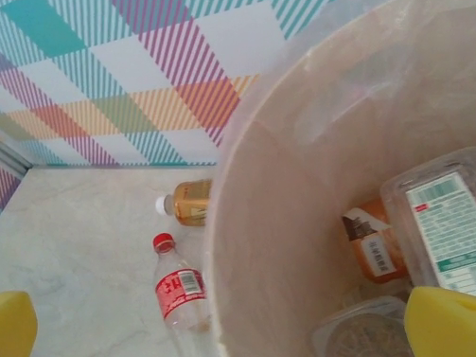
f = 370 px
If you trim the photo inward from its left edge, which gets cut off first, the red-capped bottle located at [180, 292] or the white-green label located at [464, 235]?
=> The red-capped bottle.
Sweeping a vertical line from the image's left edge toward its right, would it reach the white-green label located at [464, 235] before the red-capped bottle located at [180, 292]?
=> No.
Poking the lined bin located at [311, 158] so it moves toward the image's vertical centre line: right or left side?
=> Right.
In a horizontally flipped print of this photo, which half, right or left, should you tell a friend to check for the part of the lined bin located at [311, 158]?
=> Left.
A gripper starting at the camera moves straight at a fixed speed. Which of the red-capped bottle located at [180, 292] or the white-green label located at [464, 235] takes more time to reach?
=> The red-capped bottle.
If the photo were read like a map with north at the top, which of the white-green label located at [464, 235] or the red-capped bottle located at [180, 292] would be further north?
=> The white-green label.
